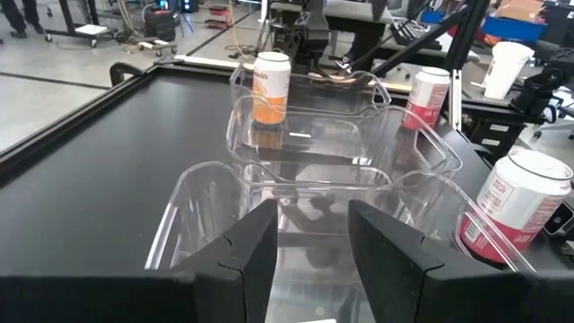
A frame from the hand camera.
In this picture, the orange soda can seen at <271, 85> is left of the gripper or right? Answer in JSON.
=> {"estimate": "left"}
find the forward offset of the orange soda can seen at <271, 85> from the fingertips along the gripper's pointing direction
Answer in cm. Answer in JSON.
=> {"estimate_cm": 42.8}
